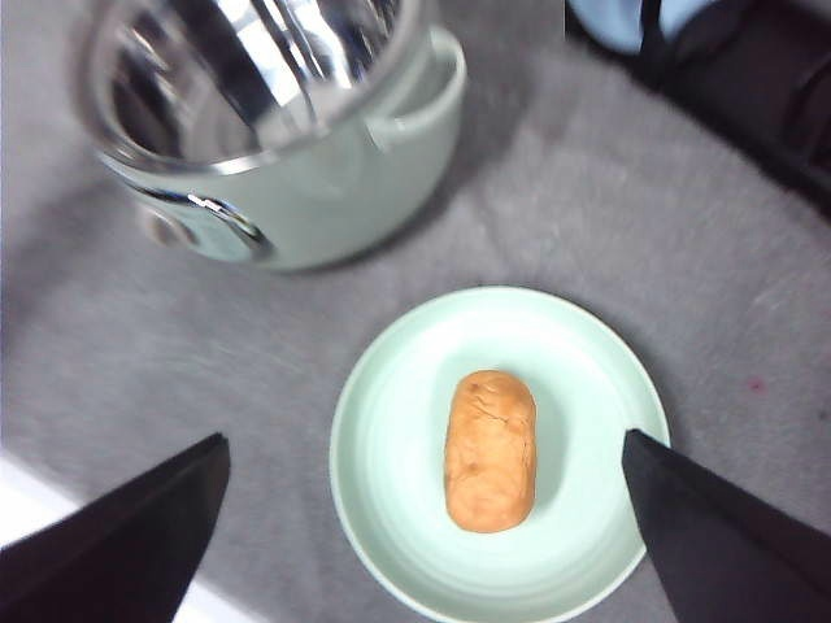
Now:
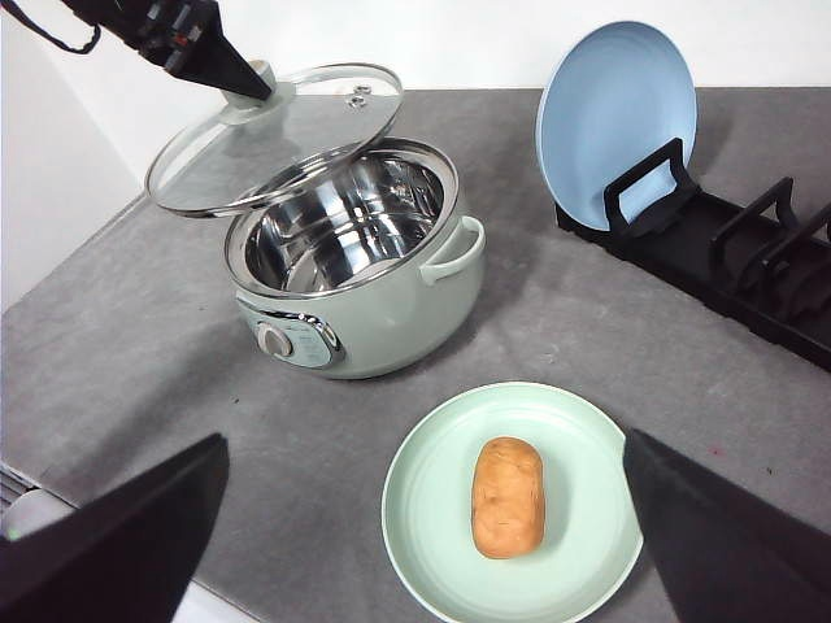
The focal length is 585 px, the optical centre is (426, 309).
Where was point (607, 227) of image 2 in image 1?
[638, 46]
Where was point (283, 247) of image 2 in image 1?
[167, 82]
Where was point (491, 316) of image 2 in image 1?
[470, 178]
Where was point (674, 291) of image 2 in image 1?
[721, 147]
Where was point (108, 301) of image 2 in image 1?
out of view
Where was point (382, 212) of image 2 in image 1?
[312, 11]
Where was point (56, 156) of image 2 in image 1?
out of view
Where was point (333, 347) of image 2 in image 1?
[252, 238]
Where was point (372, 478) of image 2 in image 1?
[319, 403]
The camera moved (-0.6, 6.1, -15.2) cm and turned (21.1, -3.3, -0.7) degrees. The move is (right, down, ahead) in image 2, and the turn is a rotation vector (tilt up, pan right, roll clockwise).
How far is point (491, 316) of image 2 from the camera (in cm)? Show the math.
Match in image 1: (470, 178)
Lens distortion: small
With the camera's turn undone = (470, 178) rotated by (-21.1, 3.3, 0.7) degrees = (504, 397)
Disparity in y = 397 - 316 = 81 px
Pixels from centre = 397 - 309 = 88 px
Depth = (focal length * move down - pixels from centre * move ahead) / disparity = (585 * 6.1 - 88 * (-15.2)) / 81 = (3568.5 - (-1337.6)) / 81 = 4906.1 / 81 = 60.6 cm
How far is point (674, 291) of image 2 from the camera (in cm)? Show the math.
Match in image 1: (721, 147)
Lens distortion: small
With the camera's turn undone = (721, 147) rotated by (-21.1, 3.3, 0.7) degrees = (755, 369)
Disparity in x = 755 - 674 = 81 px
Pixels from centre = 755 - 426 = 329 px
Depth = (focal length * move right - pixels from centre * move ahead) / disparity = (585 * (-0.6) - 329 * (-15.2)) / 81 = (-351 - (-5000.8)) / 81 = 4649.8 / 81 = 57.4 cm
